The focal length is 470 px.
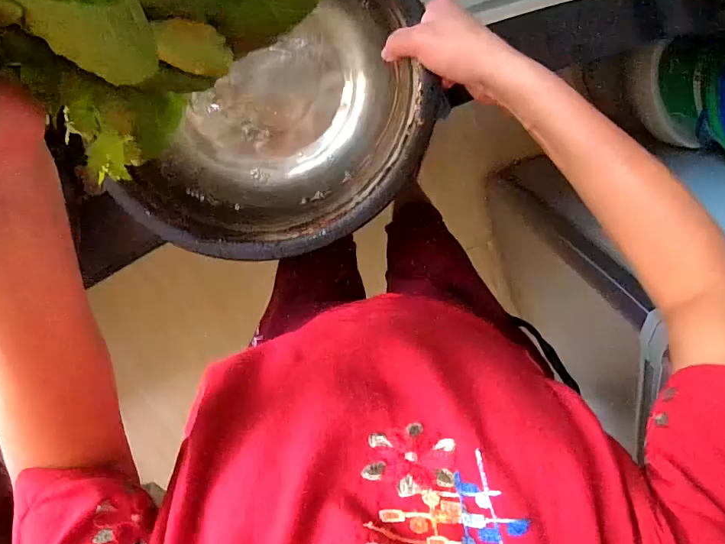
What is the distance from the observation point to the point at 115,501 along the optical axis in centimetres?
19.0

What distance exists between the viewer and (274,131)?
416mm

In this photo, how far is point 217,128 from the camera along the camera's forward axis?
1.334 feet

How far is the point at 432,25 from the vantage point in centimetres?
30.2

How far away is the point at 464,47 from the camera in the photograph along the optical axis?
296mm

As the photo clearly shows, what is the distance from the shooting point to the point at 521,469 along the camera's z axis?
18.3cm

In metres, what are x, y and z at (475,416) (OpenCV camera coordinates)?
(0.055, 0.068, 0.212)

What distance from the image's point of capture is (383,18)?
35.1 centimetres

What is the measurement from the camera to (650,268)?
0.864 feet

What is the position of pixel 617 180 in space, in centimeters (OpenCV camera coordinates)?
(16.3, -6.1, 26.4)

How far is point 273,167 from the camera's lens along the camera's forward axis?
1.363 ft
